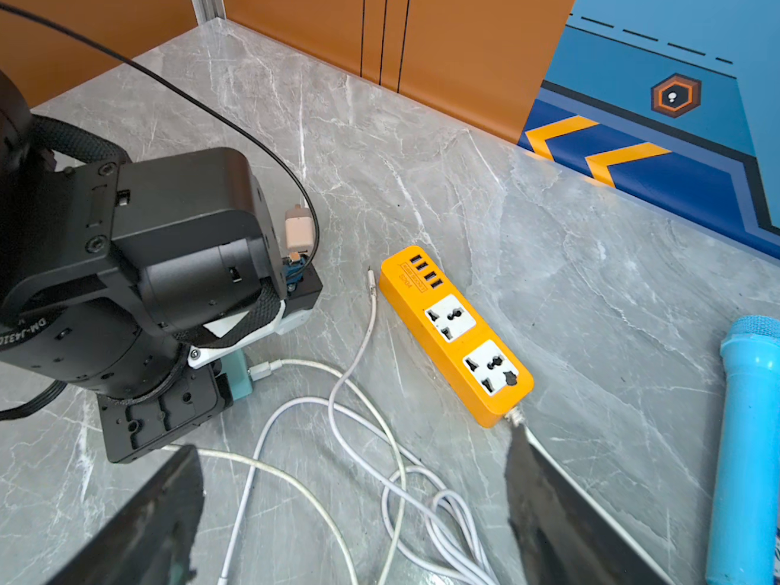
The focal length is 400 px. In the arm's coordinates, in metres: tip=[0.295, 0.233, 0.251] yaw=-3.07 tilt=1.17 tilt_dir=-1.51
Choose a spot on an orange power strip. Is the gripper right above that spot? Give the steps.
Orange power strip: pixel (489, 377)
Where the gripper would land: (351, 556)
Gap right in the picture ≈ 0.111 m
Gap up in the picture ≈ 0.106 m
Picture right, in the arm's axes = (cos(yaw), sin(yaw)) = (cos(-3.07), sin(-3.07)) = (-0.997, -0.072)
Picture up, in the arm's axes = (-sin(yaw), cos(yaw)) = (0.072, -0.997)
Move = gap right * picture right + gap up * picture up = 0.111 * (-0.997, -0.072) + 0.106 * (0.072, -0.997) = (-0.103, -0.114) m
New position = tip + move = (0.295, 0.233) + (-0.103, -0.114) = (0.192, 0.119) m
Distance to move = sqrt((-0.103)^2 + (-0.114)^2) = 0.154 m
Lined up (within 0.02 m)? 0.154 >= 0.02, so no
